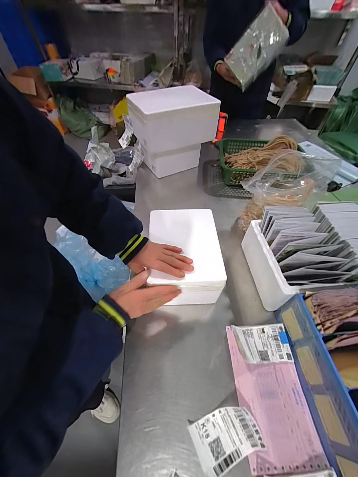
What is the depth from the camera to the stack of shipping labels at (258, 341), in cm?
44.4
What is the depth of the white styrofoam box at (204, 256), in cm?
51.2
